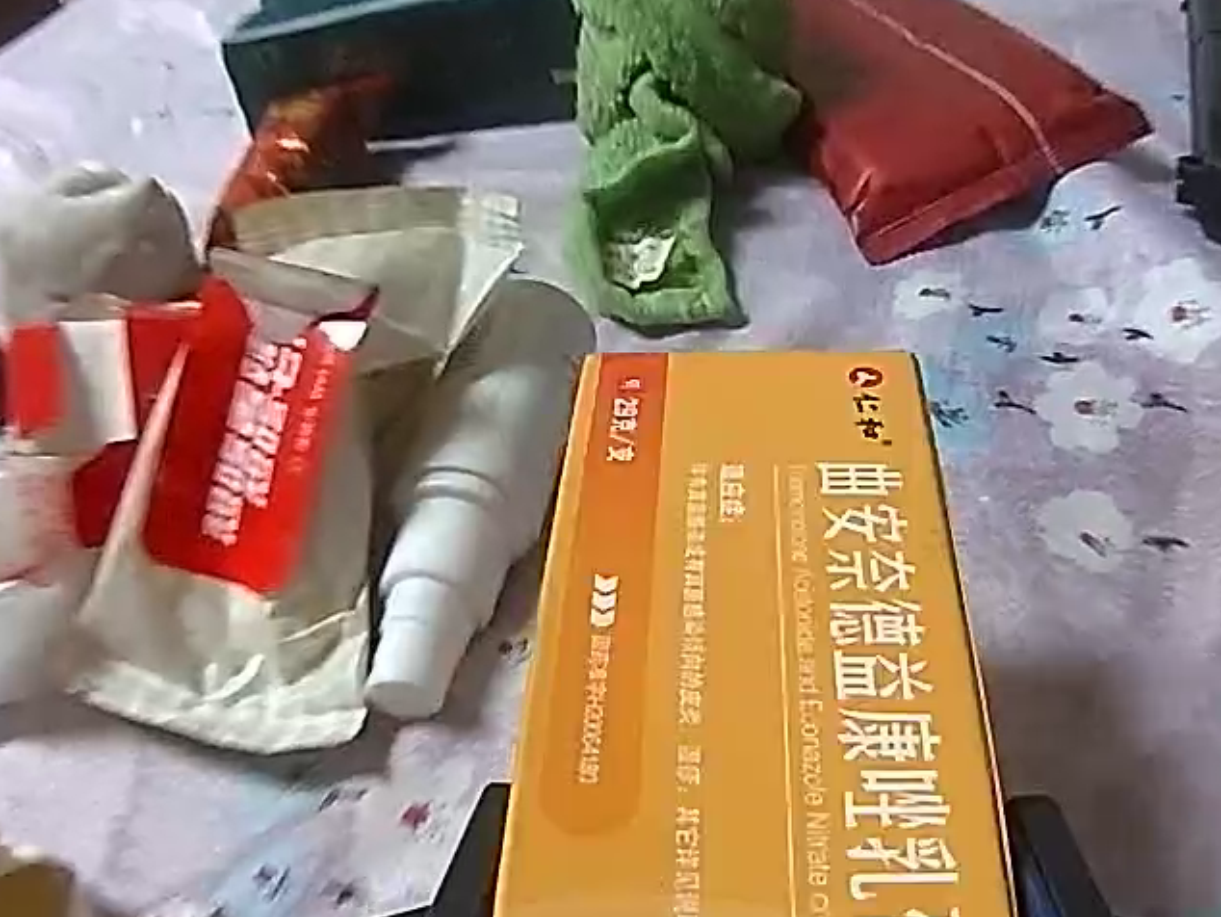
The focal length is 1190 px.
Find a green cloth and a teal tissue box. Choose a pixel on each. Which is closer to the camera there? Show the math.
Green cloth: at (680, 89), depth ≈ 29.5 cm
Teal tissue box: at (401, 31), depth ≈ 34.6 cm
Depths: 29.5 < 34.6
Answer: green cloth
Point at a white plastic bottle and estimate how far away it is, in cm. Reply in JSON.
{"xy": [459, 532], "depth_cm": 21.1}
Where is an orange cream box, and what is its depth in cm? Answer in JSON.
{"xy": [767, 648], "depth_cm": 11.6}
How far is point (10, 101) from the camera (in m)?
0.500
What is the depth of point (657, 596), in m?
0.121
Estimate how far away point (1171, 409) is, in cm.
23.4
